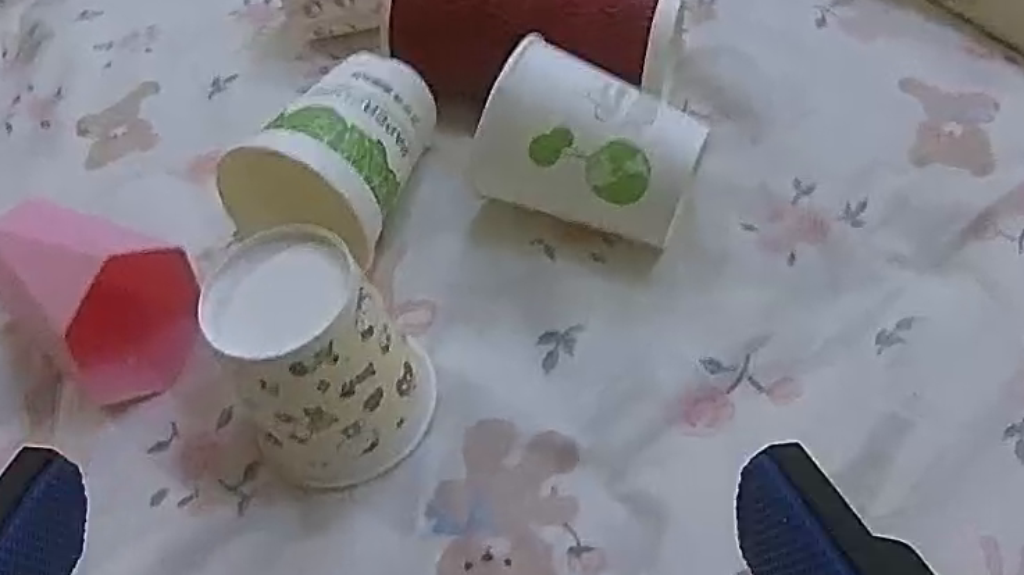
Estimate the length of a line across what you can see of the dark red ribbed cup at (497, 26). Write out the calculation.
Physical size ~ 13.1 cm
Edge pixels: (388, 0), (670, 69)
Size in the image = sqrt((670 - 388)**2 + (69 - 0)**2) = 290 px
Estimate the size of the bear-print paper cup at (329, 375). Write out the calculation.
Physical size ~ 9.2 cm
Edge pixels: (260, 233), (377, 474)
Size in the image = sqrt((377 - 260)**2 + (474 - 233)**2) = 268 px
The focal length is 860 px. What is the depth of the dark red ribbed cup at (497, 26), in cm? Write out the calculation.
Depth = focal length * physical size / size in the image = 860 * 13.1 / 290 = 38.8 cm
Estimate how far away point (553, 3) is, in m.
0.369
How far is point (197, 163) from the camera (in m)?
0.427
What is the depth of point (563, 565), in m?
0.251
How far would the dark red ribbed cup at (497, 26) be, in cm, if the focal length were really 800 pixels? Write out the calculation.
Depth = focal length * physical size / size in the image = 800 * 13.1 / 290 = 36.1 cm
